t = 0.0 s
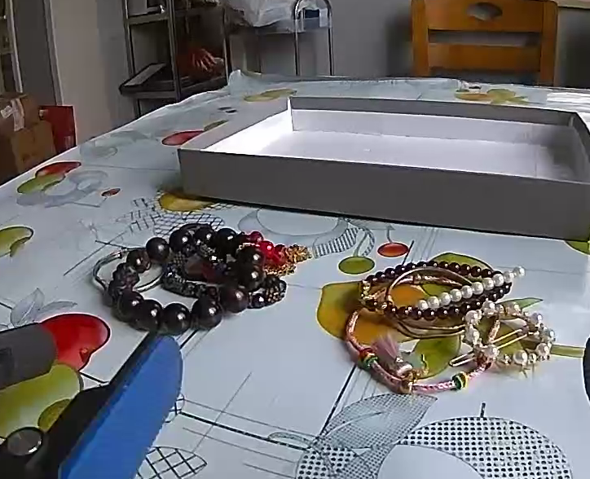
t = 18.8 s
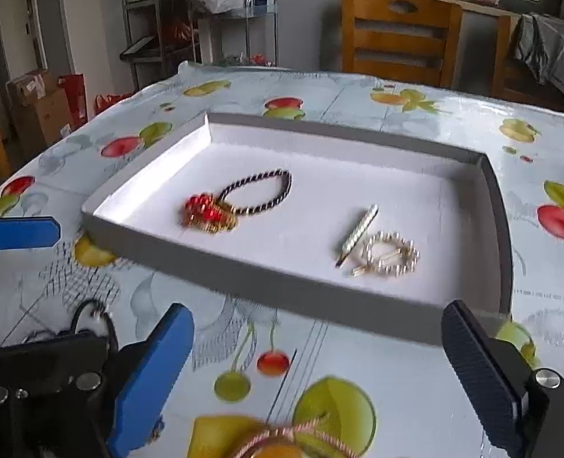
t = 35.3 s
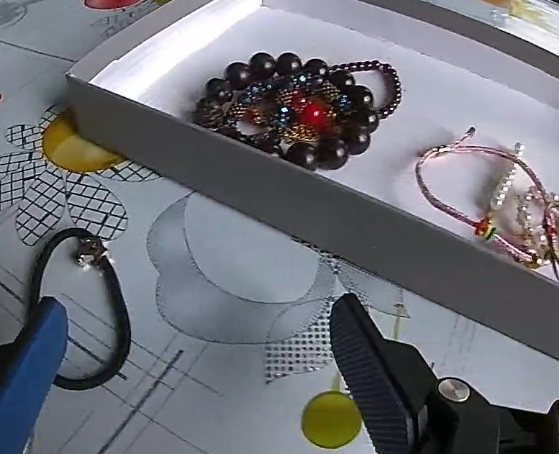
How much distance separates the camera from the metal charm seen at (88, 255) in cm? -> 15.4
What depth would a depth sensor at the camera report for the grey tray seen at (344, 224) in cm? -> 15.3
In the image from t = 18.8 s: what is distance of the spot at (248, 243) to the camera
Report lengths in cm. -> 26.1
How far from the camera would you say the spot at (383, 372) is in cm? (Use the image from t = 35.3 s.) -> 8.9
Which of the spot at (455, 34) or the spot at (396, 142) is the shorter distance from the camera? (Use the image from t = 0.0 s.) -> spot at (396, 142)
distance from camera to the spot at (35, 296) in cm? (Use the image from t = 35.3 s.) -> 14.2
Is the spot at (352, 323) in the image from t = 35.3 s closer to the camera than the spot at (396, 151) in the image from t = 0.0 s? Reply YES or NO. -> YES
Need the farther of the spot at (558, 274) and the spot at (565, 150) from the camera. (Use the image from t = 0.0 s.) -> spot at (565, 150)
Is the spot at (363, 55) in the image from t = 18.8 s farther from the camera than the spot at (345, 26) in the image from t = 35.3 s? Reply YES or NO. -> YES
